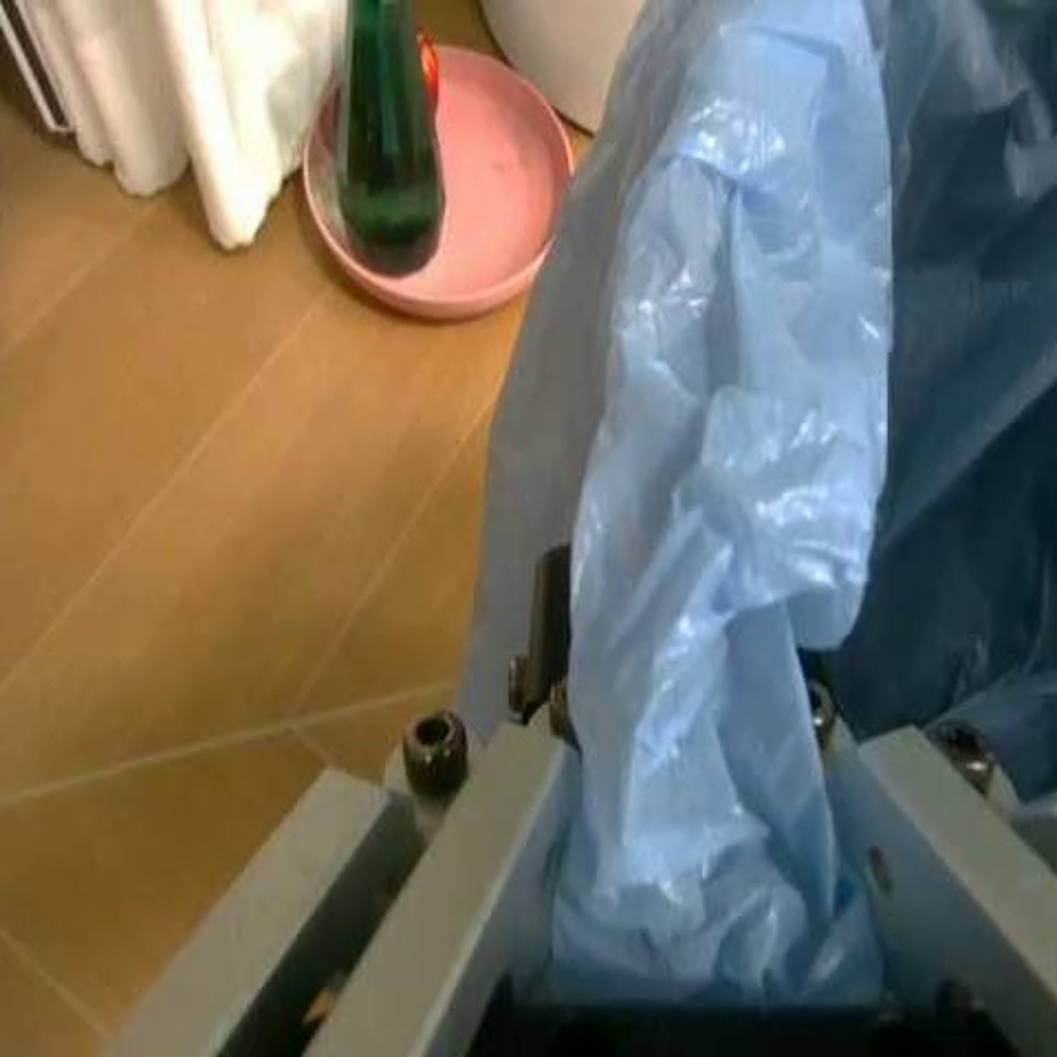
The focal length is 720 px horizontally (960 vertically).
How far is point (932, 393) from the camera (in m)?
0.20
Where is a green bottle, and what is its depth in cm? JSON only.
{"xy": [419, 186], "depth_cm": 50.9}
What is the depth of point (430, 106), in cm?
49.6
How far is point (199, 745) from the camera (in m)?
0.42
